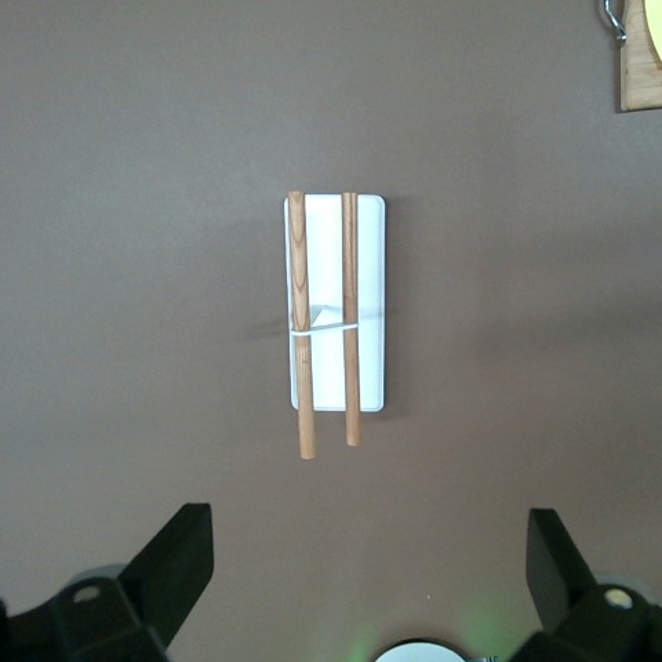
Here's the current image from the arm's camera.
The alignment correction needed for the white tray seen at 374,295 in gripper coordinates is 2 centimetres to the left and 7 centimetres up.
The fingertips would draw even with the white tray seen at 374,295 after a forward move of 43 centimetres.
